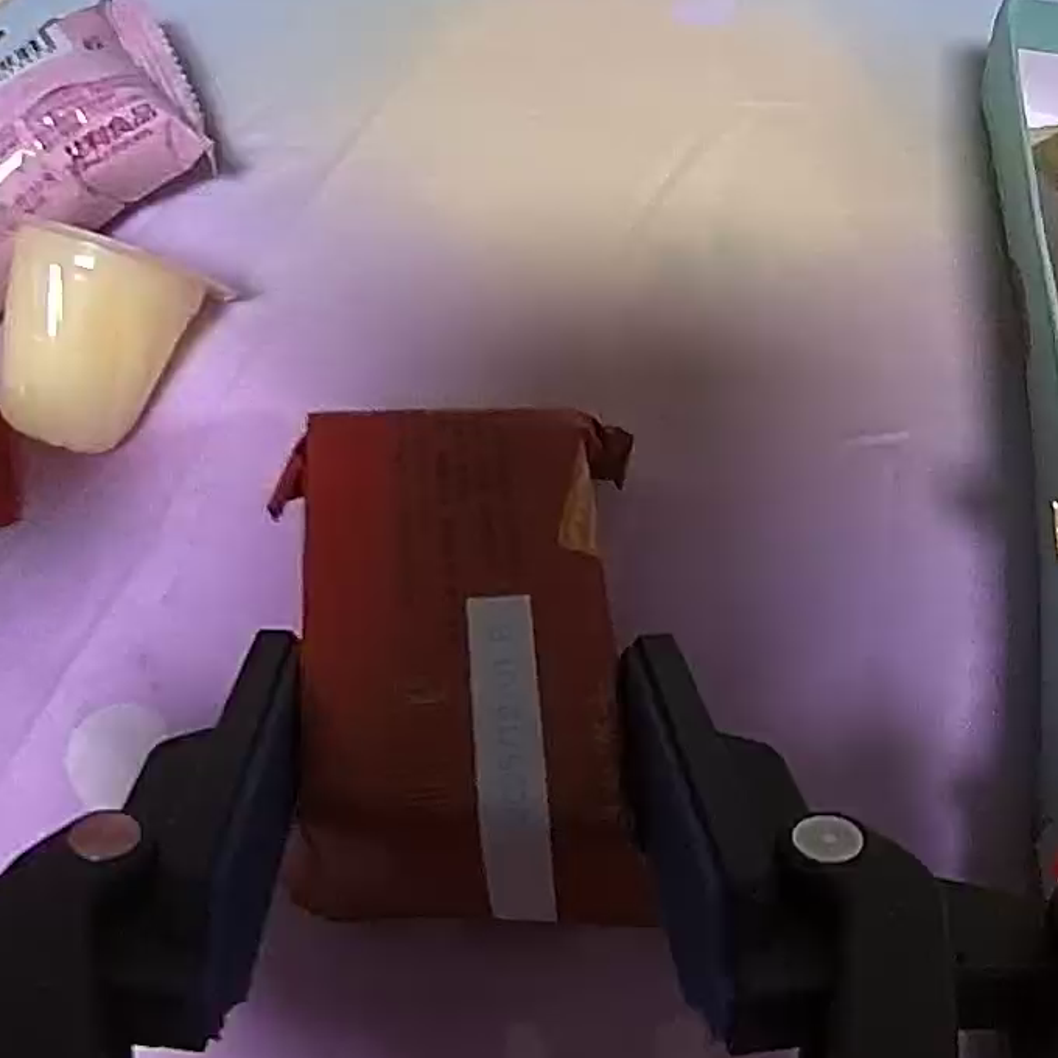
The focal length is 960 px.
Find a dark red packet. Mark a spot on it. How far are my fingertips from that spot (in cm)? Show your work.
Where the fingertips would meet: at (460, 670), depth: about 12.9 cm
Dark red packet: at (461, 649), depth: about 11.5 cm
Ahead = object depth - fingertip depth = 11.5 - 12.9 = -1.4 cm
Right of the fingertips: about 0.0 cm
Down from the fingertips: about -0.7 cm
Total distance = sqrt(ahead^2 + right^2 + down^2) = sqrt((-1.4)^2 + 0.0^2 + (-0.7)^2) = 1.6 cm
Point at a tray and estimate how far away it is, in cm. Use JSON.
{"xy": [1044, 431], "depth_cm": 13.0}
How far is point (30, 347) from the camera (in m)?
0.162
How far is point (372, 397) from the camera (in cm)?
16.8
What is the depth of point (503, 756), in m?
0.107
